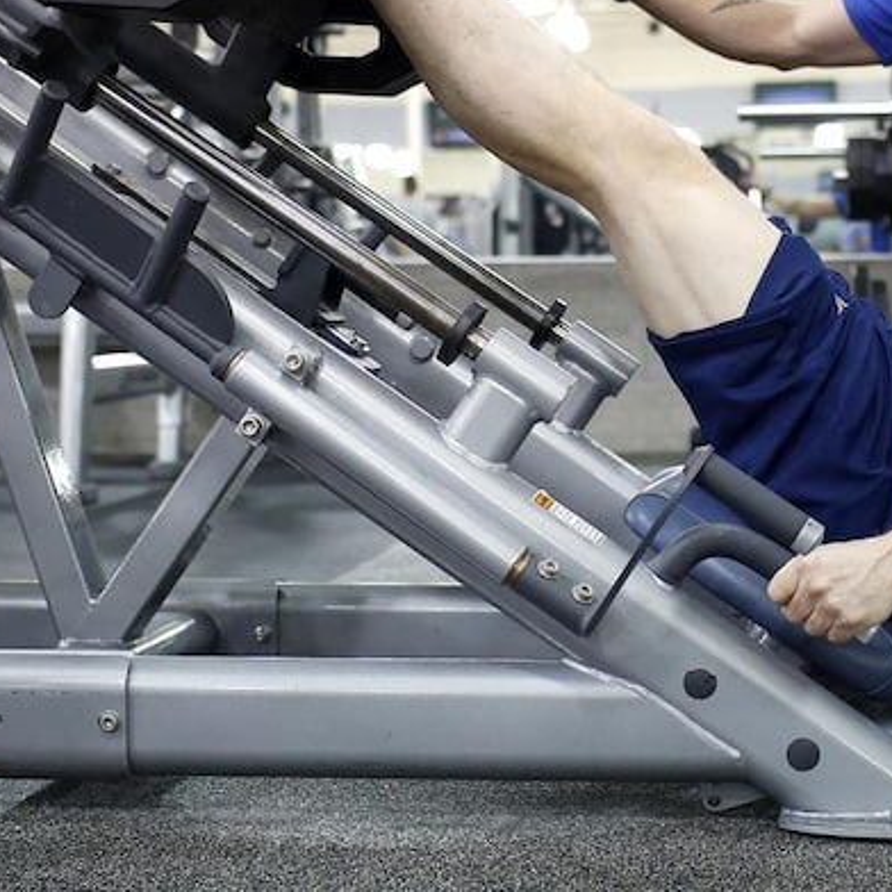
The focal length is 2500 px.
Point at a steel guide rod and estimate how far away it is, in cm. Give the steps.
Location: (292, 215)
Endpoints: (101, 83), (478, 347)
Size in pixels = √((478 - 101)² + (347 - 83)²) = 460 px
Real size ≈ 45.7 cm
Depth = focal length · real size / size in pixels = 2500 · 45.7 / 460 = 248.4 cm
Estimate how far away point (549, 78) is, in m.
2.31
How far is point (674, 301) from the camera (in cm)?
234.7
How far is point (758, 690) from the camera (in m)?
2.27
